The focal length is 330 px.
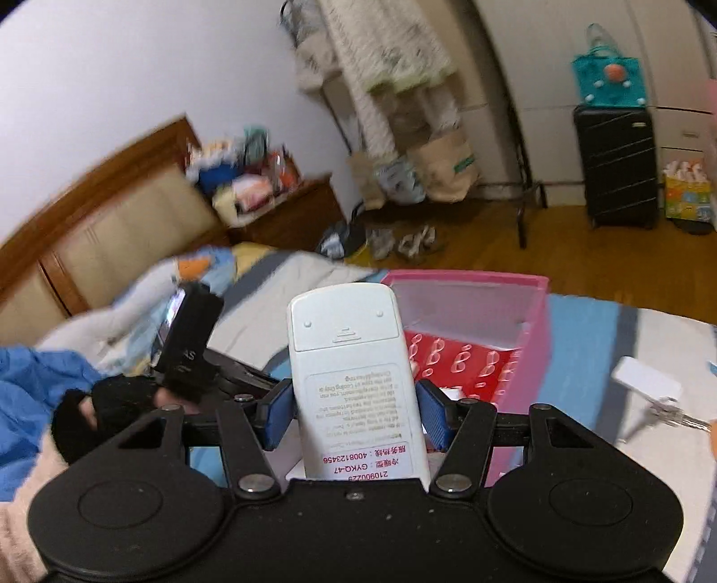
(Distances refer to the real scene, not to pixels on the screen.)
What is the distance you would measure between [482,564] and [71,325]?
115.9 cm

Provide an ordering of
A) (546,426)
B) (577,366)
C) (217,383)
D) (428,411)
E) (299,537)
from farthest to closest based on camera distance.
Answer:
(577,366)
(217,383)
(428,411)
(546,426)
(299,537)

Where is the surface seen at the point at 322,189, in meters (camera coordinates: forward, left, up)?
(1.298, 0.128, 0.502)

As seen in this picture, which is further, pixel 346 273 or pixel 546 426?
pixel 346 273

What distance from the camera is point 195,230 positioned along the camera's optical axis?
117.5 cm

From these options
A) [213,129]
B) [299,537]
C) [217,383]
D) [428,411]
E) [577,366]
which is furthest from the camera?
[213,129]

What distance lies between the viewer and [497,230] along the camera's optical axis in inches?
56.25

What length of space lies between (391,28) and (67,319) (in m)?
1.714

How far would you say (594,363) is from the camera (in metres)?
0.298

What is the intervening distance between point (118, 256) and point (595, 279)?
1.729m

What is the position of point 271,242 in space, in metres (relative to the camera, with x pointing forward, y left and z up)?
(1.198, 0.306, 0.260)

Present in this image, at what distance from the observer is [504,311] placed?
0.342 m

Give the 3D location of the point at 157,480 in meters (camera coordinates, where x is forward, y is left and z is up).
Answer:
(0.051, 0.038, -0.033)

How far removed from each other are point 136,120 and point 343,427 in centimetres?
154.7

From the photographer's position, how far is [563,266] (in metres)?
1.067

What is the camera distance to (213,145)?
1.127 m

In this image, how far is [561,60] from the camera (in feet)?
2.874

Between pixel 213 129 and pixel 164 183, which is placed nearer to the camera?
pixel 164 183

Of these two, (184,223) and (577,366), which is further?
(184,223)

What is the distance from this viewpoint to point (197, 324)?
21.3 centimetres

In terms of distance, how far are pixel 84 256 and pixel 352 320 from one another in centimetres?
128.9

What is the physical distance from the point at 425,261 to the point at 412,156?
19.75 inches

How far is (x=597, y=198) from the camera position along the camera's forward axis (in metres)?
1.058
